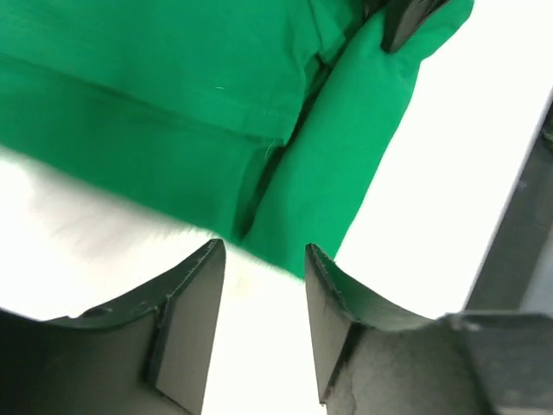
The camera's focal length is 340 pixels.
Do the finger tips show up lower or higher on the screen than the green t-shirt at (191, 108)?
lower
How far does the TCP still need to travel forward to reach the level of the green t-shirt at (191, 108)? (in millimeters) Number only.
75
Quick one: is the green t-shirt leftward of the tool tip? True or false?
true
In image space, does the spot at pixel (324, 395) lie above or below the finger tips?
below
